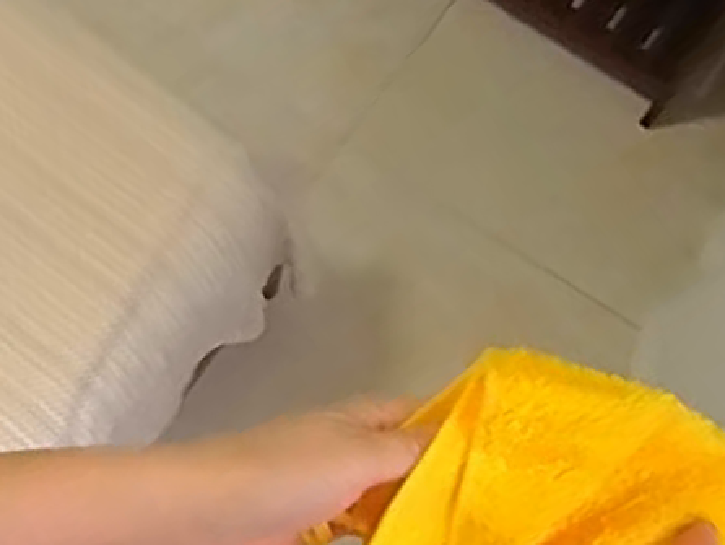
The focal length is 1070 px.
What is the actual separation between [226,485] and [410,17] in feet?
4.57

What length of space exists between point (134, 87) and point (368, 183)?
1.601 ft

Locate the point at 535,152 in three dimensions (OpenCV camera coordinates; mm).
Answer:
(244, -171, 1594)

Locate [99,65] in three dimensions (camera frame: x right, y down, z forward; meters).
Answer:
(-0.295, -0.233, 1.186)

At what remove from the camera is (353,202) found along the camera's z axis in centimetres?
156.8

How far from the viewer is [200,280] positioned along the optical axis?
3.421ft

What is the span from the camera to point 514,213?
1.56 m

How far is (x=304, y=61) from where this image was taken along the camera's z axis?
1.68m

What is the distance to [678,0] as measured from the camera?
1645mm

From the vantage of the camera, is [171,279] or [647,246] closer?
[171,279]

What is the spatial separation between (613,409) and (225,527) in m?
0.15

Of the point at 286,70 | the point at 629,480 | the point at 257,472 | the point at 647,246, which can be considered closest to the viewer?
the point at 257,472

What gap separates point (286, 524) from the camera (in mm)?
401

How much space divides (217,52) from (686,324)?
0.81 meters

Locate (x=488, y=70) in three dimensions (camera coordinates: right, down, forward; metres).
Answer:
(0.183, -0.299, 1.653)

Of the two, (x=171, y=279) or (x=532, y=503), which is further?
(x=171, y=279)

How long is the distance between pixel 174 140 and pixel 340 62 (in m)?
0.56

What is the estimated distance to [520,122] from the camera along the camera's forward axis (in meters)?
1.62

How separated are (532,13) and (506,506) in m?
1.41

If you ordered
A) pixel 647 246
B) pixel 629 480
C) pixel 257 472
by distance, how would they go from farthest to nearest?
pixel 647 246, pixel 629 480, pixel 257 472

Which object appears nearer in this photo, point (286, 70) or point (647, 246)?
point (647, 246)

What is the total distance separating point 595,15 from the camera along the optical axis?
172.9 cm

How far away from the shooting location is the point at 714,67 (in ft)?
5.88
